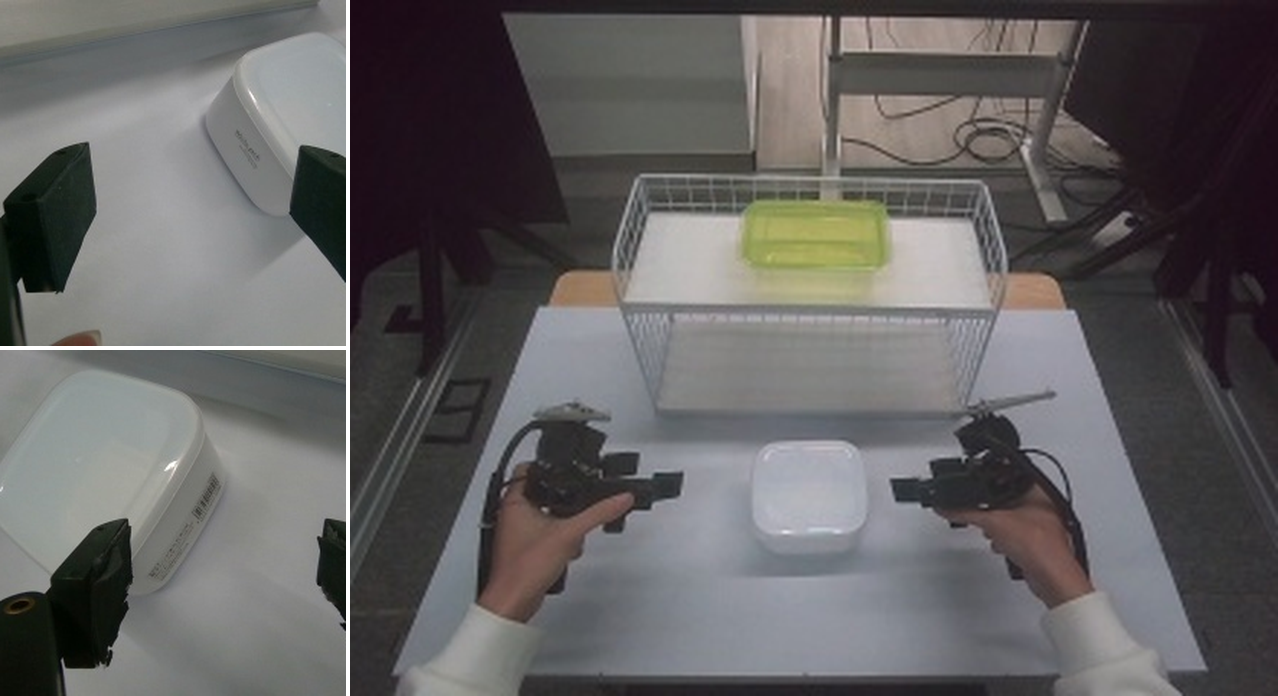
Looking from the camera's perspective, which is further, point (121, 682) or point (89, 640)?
point (121, 682)

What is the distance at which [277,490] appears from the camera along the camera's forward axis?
190 mm

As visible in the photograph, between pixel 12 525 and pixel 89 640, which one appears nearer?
pixel 89 640

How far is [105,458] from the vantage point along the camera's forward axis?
16.8 cm

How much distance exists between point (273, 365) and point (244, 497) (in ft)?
0.328

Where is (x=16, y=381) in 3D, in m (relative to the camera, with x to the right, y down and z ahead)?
(-0.177, -0.162, 0.371)

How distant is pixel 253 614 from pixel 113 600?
11.1cm

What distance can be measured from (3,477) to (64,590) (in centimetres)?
15.9

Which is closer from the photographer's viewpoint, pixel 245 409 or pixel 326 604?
pixel 326 604

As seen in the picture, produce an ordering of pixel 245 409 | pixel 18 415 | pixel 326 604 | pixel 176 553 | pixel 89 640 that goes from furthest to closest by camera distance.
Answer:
pixel 18 415, pixel 245 409, pixel 176 553, pixel 326 604, pixel 89 640

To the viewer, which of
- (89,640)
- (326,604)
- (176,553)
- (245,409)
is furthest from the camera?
(245,409)

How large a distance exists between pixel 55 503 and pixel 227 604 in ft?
0.364

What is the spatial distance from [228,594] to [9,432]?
289mm

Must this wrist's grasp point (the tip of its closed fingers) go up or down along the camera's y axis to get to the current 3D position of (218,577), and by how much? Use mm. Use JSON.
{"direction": "down", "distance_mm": 26}

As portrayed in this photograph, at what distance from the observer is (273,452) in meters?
0.200

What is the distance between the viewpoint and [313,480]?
7.16 inches

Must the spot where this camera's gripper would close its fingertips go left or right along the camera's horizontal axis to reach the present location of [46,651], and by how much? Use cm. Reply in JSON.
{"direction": "left", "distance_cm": 4.0}

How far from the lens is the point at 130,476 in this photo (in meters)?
0.156

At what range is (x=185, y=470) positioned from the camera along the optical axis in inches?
5.96

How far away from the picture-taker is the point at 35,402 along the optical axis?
0.339 metres

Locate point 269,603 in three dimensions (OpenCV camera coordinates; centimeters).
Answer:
(5.4, 4.5, 17.1)

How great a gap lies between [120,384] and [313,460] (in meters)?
0.123

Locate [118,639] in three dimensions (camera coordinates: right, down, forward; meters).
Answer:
(-0.034, 0.075, 0.204)

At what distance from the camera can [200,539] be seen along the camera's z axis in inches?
7.98

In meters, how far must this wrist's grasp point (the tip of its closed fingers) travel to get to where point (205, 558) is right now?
0.087

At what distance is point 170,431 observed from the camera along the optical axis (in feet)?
0.505

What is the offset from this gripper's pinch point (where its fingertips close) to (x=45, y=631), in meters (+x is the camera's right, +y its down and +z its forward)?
(-0.042, 0.014, -0.050)
